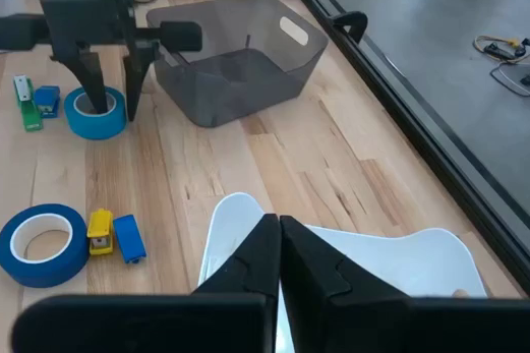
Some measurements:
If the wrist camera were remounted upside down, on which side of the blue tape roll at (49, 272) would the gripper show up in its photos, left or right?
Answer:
Left
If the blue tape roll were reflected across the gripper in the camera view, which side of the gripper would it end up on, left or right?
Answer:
Right
